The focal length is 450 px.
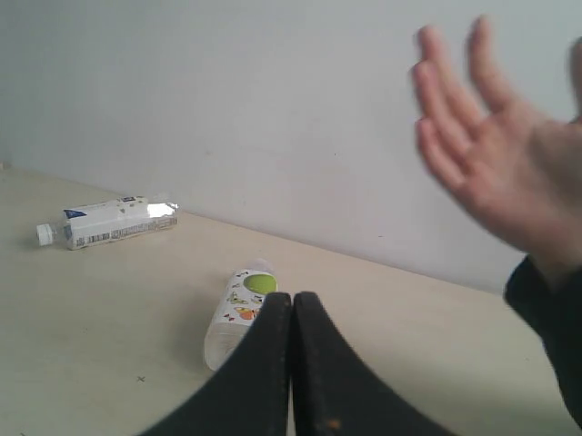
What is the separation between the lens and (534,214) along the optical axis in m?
0.265

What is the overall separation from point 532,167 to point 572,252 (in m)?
0.053

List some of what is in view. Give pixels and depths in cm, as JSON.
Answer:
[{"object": "white-blue label bottle", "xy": [108, 222], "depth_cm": 68.8}]

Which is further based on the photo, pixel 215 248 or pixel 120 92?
pixel 120 92

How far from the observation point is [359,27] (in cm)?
61.6

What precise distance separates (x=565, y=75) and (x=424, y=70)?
353 millimetres

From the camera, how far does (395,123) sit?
643mm

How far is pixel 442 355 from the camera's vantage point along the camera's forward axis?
523mm

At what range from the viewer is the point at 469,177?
28.3 centimetres

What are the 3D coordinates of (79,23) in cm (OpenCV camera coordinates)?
(-37.0, -31.2, 79.7)

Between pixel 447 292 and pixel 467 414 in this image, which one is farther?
pixel 447 292

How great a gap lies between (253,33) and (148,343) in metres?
0.460

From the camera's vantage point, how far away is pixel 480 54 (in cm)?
28.9

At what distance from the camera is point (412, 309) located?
23.91 inches

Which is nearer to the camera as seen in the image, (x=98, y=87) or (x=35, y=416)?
(x=35, y=416)

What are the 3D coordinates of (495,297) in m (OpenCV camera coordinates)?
(0.296, 0.141, 0.652)

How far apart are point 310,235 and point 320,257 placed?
56mm

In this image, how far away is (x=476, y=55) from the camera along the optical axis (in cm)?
29.2
